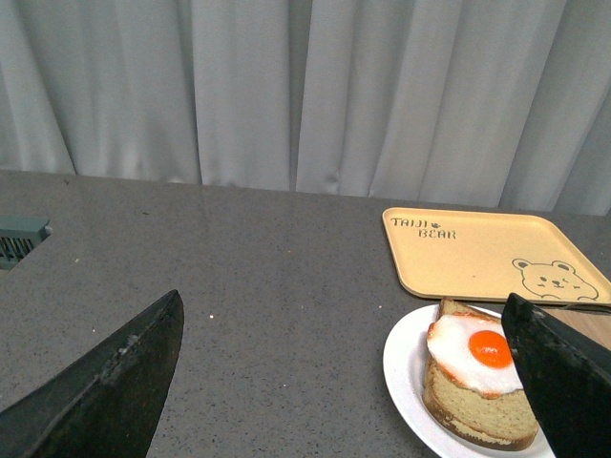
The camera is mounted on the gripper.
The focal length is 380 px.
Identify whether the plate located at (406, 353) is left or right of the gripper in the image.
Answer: right
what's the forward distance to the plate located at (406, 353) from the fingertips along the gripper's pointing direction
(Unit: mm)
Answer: 207
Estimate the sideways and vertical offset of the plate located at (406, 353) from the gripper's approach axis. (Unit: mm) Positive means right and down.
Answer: [98, 240]
